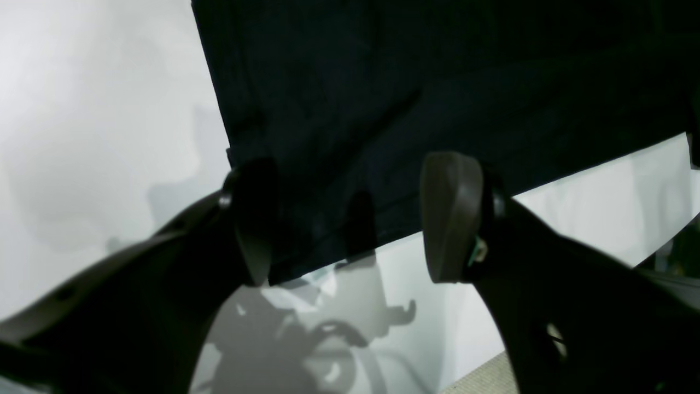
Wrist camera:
> As seen in the photo, which lies farther from the camera: the surface at (x=523, y=152) or the surface at (x=357, y=128)? Use a full sentence.
Seen from the camera, of the surface at (x=523, y=152) and the surface at (x=357, y=128) the further one is the surface at (x=523, y=152).
> Would the hem @ (x=397, y=232) be more than 30 centimeters from the camera in this shot? Yes or no?
No
> Say which is more distant from the camera: the surface at (x=559, y=79) or the surface at (x=314, y=247). Use a full sentence.
Comparing how far the surface at (x=559, y=79) and the surface at (x=314, y=247) are from the camera, the farther is the surface at (x=559, y=79).
> Distance of the surface at (x=286, y=278) from the lens in cm? Use a full sentence.
The estimated depth of the surface at (x=286, y=278) from the camera is 20.0 centimeters.
